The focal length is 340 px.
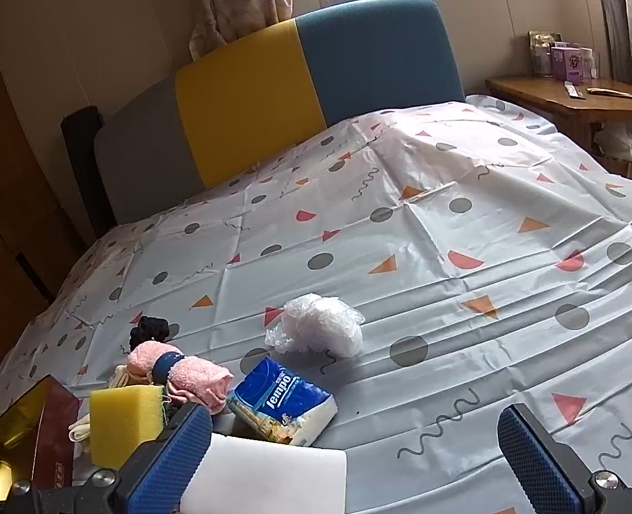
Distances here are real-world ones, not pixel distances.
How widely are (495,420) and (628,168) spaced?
871mm

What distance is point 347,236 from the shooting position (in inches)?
16.29

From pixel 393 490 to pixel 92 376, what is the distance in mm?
401

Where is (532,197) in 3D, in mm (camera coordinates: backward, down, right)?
(-331, -76, 240)

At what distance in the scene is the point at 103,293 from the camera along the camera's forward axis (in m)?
0.557

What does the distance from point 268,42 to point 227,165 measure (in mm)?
360

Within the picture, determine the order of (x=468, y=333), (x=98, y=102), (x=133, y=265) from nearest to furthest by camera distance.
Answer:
1. (x=468, y=333)
2. (x=133, y=265)
3. (x=98, y=102)

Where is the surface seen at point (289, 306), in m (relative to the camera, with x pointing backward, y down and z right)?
(-0.295, 0.043, -0.023)

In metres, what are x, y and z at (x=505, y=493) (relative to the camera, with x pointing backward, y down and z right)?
(-0.141, 0.134, 0.108)

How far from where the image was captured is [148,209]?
39.05 inches

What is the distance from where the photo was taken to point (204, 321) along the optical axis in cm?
37.5

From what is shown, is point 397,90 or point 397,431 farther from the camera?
point 397,90

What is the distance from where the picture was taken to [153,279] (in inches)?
21.09

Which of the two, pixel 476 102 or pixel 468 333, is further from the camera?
pixel 476 102

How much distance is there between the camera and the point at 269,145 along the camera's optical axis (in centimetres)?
88.0

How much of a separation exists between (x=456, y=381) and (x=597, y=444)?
113mm

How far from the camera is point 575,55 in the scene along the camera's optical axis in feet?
2.423

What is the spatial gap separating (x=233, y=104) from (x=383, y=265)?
2.356ft

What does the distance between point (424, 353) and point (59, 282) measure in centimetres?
149.6

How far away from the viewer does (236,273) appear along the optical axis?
434 mm

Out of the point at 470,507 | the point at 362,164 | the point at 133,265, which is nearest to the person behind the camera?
the point at 470,507

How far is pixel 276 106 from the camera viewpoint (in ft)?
2.752

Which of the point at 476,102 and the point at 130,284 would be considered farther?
the point at 476,102
